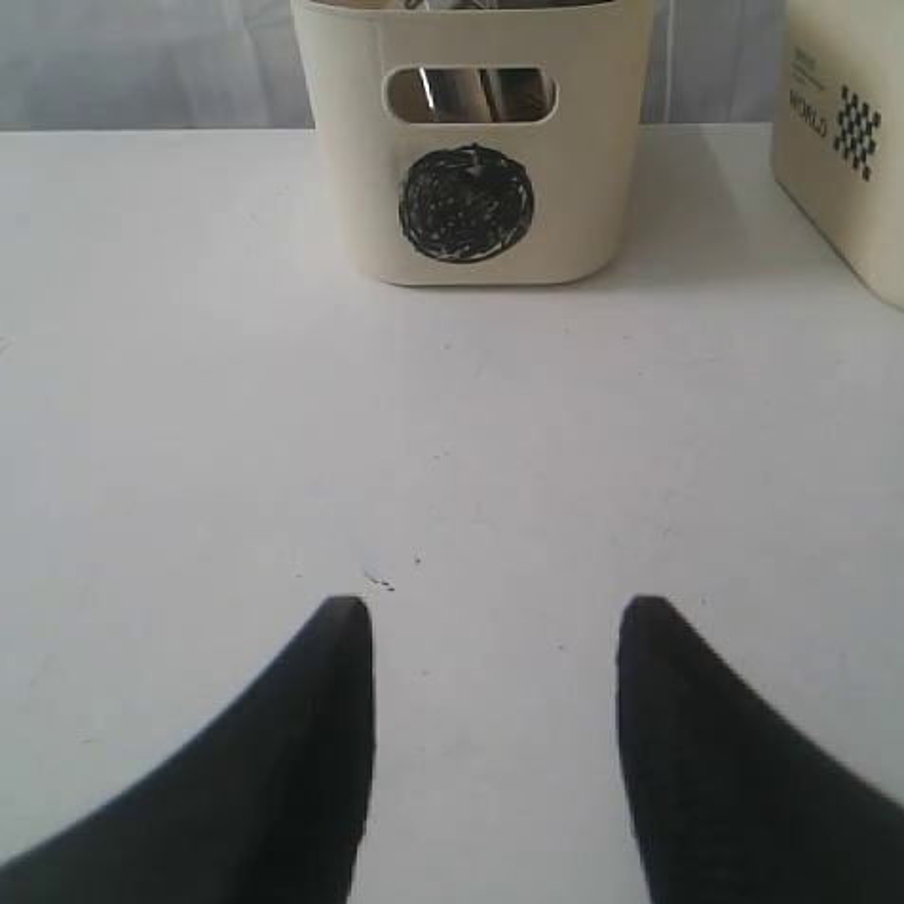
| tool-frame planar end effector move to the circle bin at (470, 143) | Left: 0.01 metres, up: 0.04 metres. |
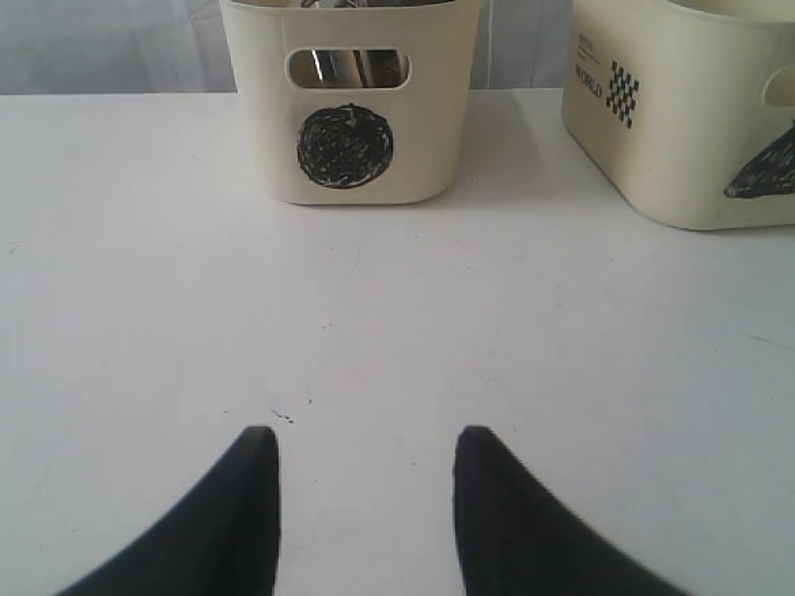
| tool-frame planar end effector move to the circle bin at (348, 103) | Left: 0.01 metres, up: 0.04 metres. |
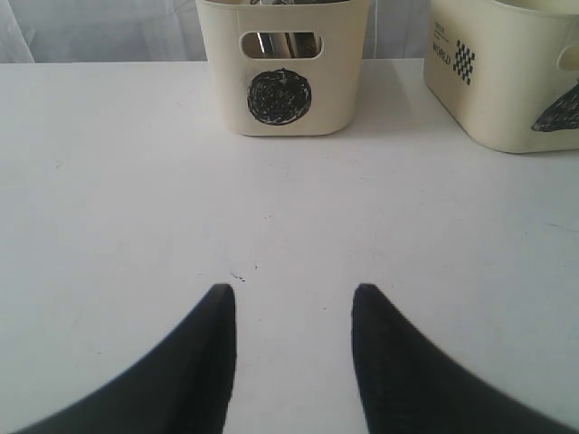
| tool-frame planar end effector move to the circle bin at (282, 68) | Left: 0.01 metres, up: 0.04 metres. |
